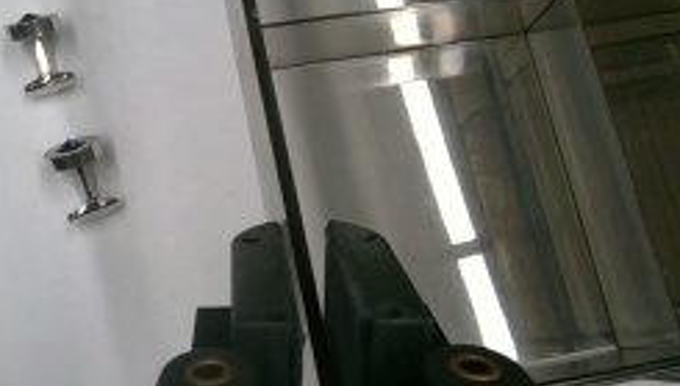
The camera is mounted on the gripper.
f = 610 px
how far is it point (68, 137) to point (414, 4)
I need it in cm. About 12.7 cm
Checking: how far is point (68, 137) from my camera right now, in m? About 0.193 m
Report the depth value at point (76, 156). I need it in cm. About 17.9 cm
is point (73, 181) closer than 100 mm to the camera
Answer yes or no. No
